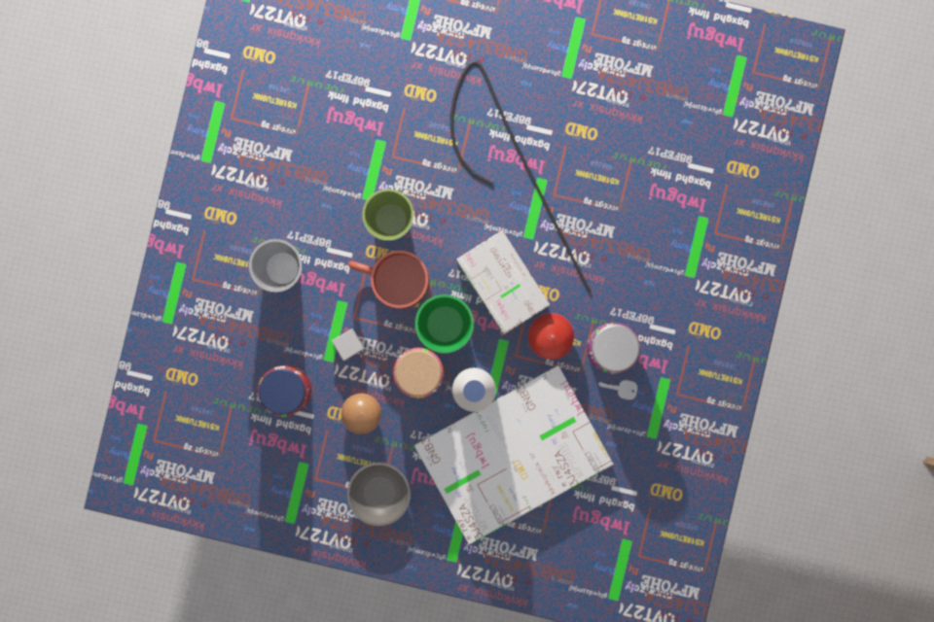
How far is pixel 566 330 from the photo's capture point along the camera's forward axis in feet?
9.28

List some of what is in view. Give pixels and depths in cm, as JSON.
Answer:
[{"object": "bottle", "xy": [474, 389], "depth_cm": 271.5}, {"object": "key", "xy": [624, 389], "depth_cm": 287.7}]

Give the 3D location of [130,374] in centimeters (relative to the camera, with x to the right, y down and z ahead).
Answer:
(-47.7, 9.0, 288.0)

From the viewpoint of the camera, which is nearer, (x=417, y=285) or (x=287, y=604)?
(x=417, y=285)

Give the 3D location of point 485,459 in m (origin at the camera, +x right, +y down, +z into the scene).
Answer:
(0.027, 0.208, 2.850)

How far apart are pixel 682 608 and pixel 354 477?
19.71 inches

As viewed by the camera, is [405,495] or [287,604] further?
[287,604]

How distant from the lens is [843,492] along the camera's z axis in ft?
12.55

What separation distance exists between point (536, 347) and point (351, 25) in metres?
0.53

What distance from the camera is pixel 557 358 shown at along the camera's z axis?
2.85 metres

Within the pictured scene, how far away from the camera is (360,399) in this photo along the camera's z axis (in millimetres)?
2831

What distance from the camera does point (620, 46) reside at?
288.7 centimetres

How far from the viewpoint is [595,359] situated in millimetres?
2785

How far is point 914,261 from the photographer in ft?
12.57

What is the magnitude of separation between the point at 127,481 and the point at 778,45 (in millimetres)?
1114

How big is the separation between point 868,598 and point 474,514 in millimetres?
1253

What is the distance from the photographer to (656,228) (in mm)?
2884

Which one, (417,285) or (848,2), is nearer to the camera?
(417,285)
